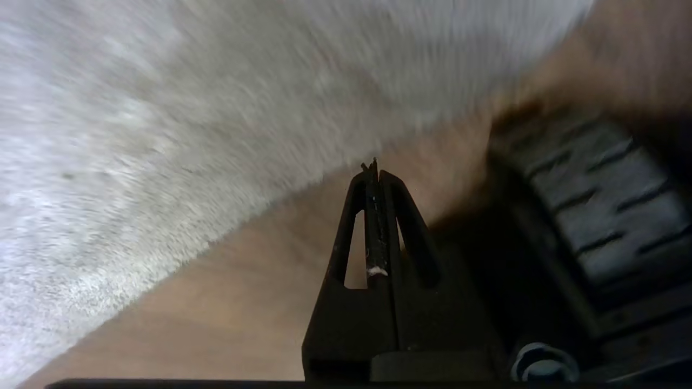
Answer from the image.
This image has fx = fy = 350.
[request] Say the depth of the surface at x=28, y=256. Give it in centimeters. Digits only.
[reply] 26.4
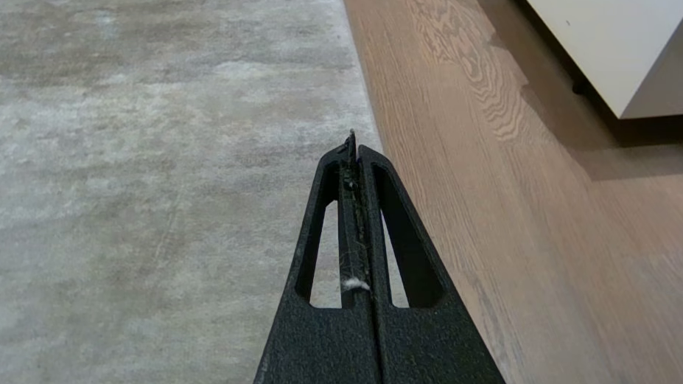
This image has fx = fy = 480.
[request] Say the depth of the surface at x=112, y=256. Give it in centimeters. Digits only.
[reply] 86.5
